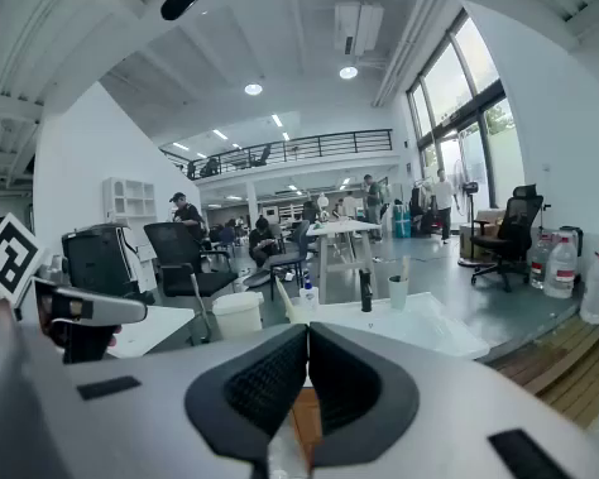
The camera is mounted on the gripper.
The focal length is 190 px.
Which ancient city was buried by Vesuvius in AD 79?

Pompeii

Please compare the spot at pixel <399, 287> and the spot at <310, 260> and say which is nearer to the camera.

The spot at pixel <399, 287> is in front.

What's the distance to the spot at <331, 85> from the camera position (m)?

It's roughly 5.07 m from the lens.

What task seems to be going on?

Using a gripper at a white sink or tray

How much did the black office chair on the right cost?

I can't tell its price from the photo.

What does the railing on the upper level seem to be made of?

It seems to be made of dark metal.

